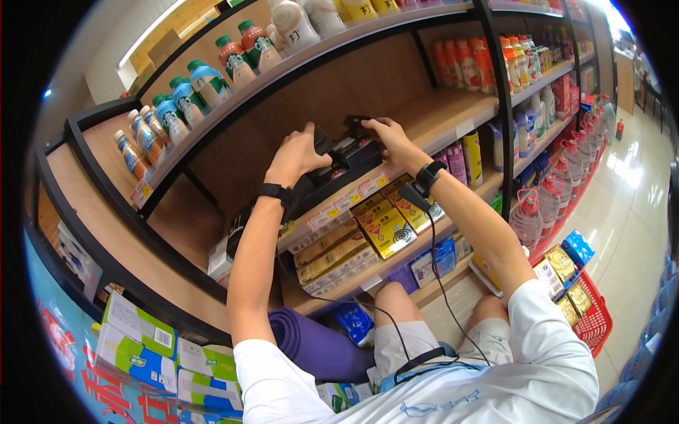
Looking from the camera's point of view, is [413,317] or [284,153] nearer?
[284,153]

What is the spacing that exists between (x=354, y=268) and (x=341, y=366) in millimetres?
346

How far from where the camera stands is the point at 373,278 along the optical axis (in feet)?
2.331

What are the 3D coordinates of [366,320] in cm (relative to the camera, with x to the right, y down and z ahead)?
(4.4, 41.3, 76.2)

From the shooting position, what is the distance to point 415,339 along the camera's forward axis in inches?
23.55

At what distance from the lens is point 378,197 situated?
854 mm

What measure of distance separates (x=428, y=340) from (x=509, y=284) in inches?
18.65

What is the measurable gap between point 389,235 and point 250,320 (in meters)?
0.549

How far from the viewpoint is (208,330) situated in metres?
0.423

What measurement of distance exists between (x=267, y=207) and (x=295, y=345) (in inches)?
14.37

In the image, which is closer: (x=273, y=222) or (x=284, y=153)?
(x=273, y=222)

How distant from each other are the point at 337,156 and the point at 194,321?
23.63 inches

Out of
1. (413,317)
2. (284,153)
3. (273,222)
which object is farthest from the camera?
(413,317)

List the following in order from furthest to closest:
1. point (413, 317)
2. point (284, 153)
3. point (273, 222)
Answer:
point (413, 317) → point (284, 153) → point (273, 222)

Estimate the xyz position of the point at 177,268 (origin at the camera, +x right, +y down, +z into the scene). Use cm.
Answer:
(-50.9, 16.1, 45.9)

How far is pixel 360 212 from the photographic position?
2.801 feet

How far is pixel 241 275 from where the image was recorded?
0.946 ft

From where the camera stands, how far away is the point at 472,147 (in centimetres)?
65.1

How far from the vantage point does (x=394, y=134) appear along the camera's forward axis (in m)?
0.424

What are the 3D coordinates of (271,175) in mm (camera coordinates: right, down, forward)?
(-150, -66, 369)

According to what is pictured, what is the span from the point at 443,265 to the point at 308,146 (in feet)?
2.422

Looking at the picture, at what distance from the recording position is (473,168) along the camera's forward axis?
2.318 ft
